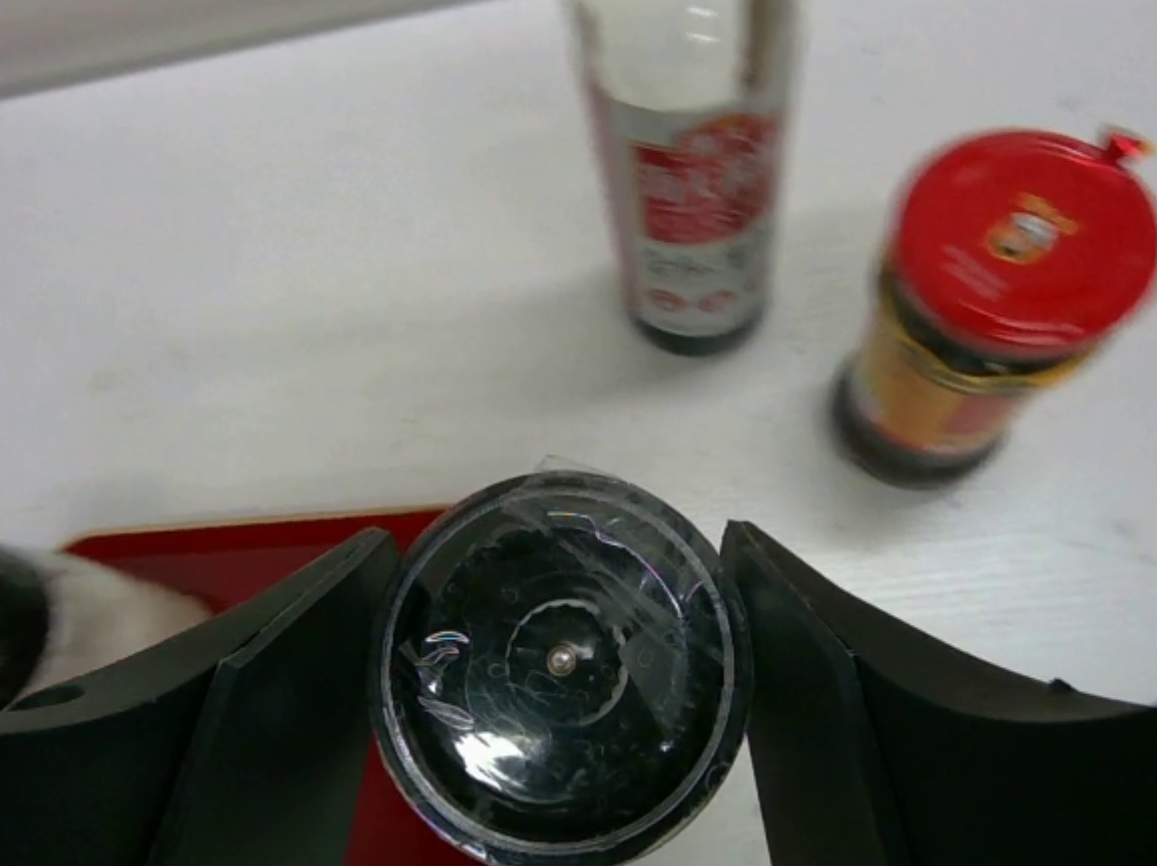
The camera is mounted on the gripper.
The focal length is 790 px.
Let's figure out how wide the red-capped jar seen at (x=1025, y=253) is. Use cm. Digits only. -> 6.4
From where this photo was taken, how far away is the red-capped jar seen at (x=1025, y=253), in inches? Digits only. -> 7.8
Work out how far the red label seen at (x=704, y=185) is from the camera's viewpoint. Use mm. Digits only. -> 240
